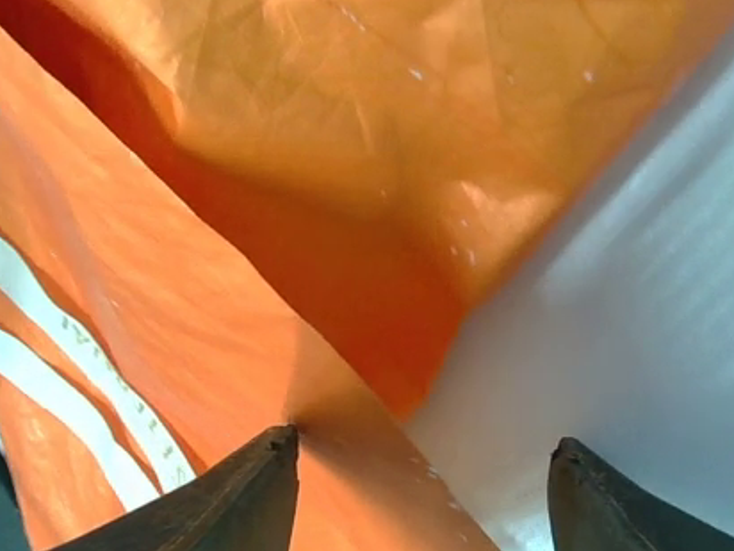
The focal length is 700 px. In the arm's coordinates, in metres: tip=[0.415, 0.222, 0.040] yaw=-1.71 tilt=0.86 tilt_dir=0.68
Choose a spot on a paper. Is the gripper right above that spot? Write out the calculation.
Paper: at (307, 116)
Spot straight below the gripper: (419, 449)
Gap right in the image ≈ -0.014 m
Gap up in the image ≈ 0.067 m
Image right, in the arm's axes = (cos(yaw), sin(yaw)) = (cos(-1.71), sin(-1.71)) = (-0.139, -0.990)
Image up, in the arm's axes = (-sin(yaw), cos(yaw)) = (0.990, -0.139)
Move = gap right × image right + gap up × image up = -0.014 × (-0.139, -0.990) + 0.067 × (0.990, -0.139) = (0.068, 0.005) m
Target = tip + move = (0.415, 0.222) + (0.068, 0.005) = (0.483, 0.227) m
Distance to move = √(0.068² + 0.005²) = 0.068 m
Lined up (within 0.02 m)? 0.068 ≥ 0.02, so no
